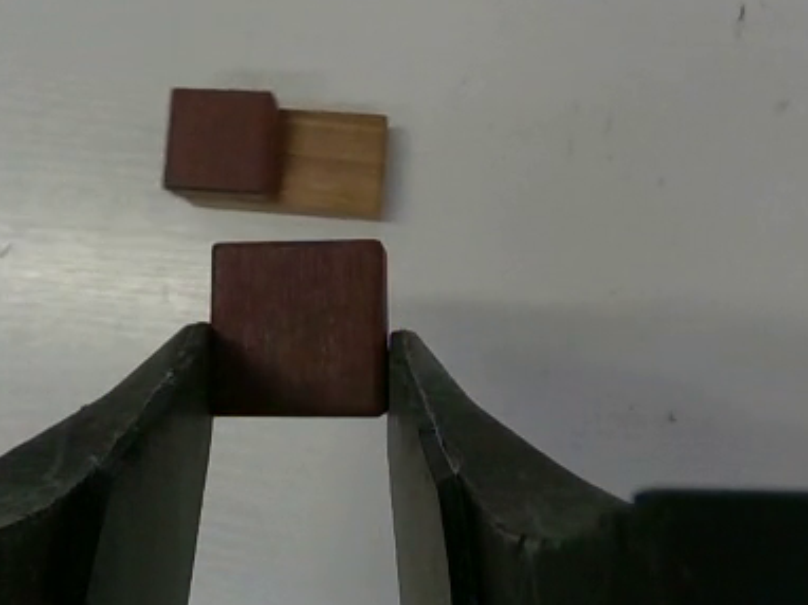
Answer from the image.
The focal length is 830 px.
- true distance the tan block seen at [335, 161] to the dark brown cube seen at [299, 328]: 11.0 centimetres
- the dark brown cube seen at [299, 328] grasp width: 3.0 centimetres
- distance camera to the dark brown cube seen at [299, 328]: 14.2 centimetres
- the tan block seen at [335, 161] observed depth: 24.5 centimetres
